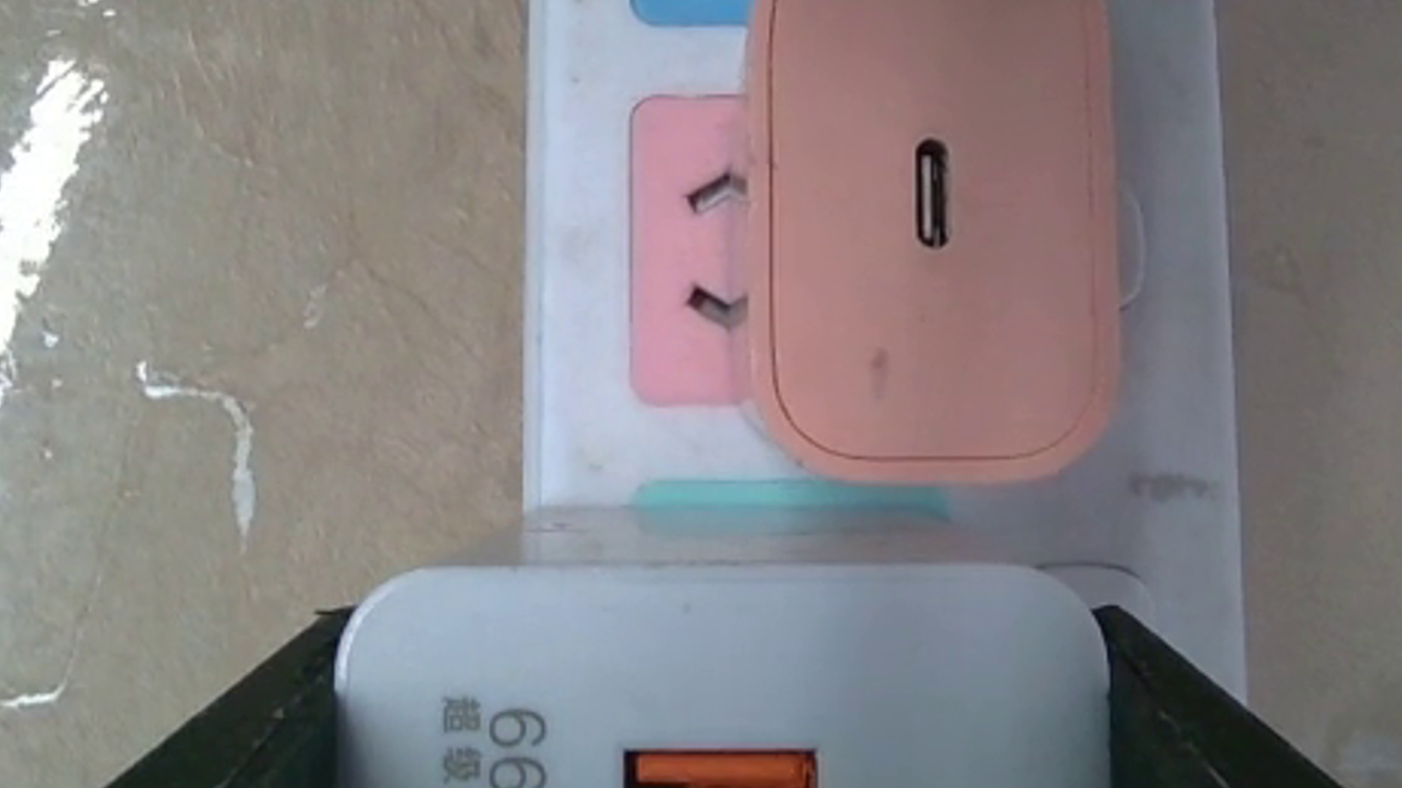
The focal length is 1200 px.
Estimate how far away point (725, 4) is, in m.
0.13
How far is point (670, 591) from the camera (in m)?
0.08
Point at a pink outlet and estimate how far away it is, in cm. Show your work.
Pixel: (688, 138)
Edges: (688, 98), (688, 403)
Span in the image = 403 − 98 = 305 px
True span ≈ 3.4 cm
Distance = focal length × true span ÷ span in the image = 1200 × 3.4 ÷ 305 = 13.4 cm
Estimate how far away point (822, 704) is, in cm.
8.0
